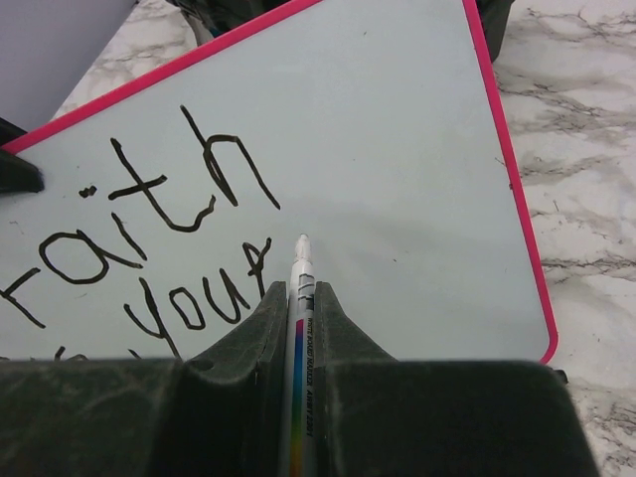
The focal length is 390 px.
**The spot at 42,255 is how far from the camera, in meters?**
~0.218 m.

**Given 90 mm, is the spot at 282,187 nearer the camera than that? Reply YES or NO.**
NO.

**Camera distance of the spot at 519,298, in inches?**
~10.2 in.

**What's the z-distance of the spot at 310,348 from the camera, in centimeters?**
~11.2 cm.

